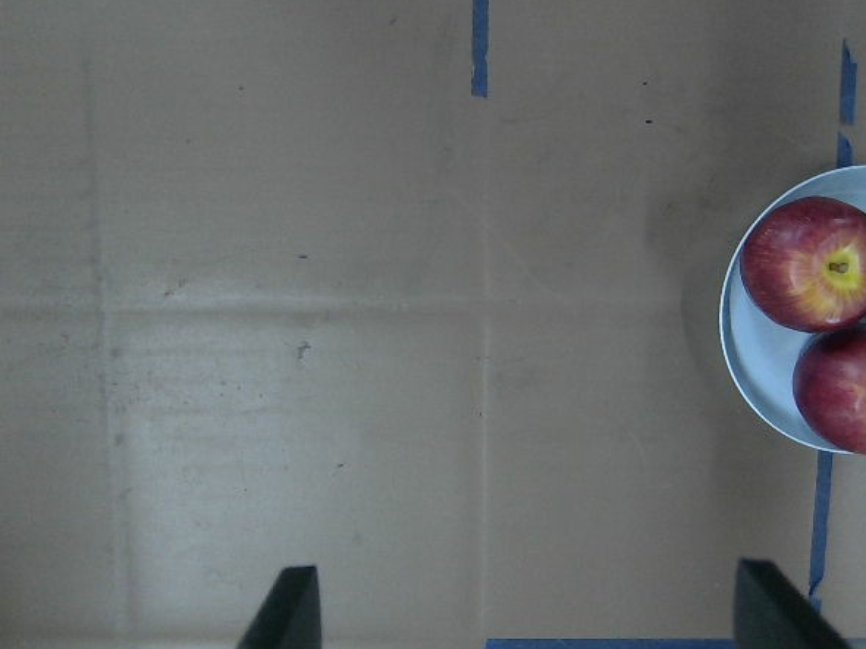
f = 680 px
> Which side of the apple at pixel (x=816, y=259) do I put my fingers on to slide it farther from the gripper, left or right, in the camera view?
Left.
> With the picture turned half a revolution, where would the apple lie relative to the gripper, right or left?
Left.
